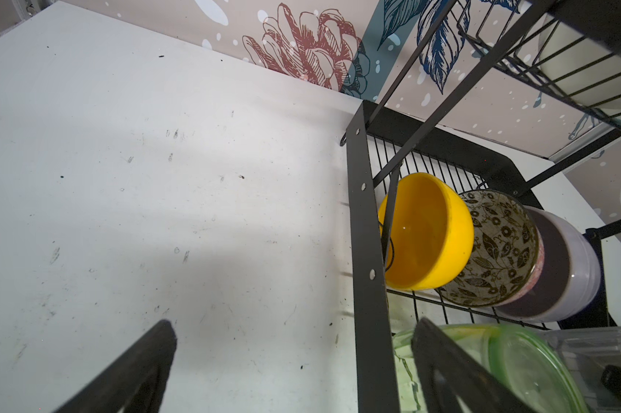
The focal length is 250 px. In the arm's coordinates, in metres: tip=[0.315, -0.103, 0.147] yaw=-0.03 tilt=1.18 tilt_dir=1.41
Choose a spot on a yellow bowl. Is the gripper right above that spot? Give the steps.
Yellow bowl: at (433, 225)
Going straight down, the gripper lands at: (235, 370)
Gap right in the picture ~ 0.171 m
Gap up in the picture ~ 0.109 m
Picture right, in the arm's axes = (cos(yaw), sin(yaw)) = (cos(-0.03), sin(-0.03)) = (1.000, -0.030)
Picture up, in the arm's axes = (-sin(yaw), cos(yaw)) = (0.030, 1.000)
Move = gap right * picture right + gap up * picture up = 0.171 * (1.000, -0.030) + 0.109 * (0.030, 1.000) = (0.174, 0.104) m
Goal = tip + move = (0.315, -0.103) + (0.174, 0.104) = (0.489, 0.001) m
Distance to move = sqrt(0.174**2 + 0.104**2) = 0.203 m
Lined up (within 0.02 m)? 0.203 >= 0.02, so no
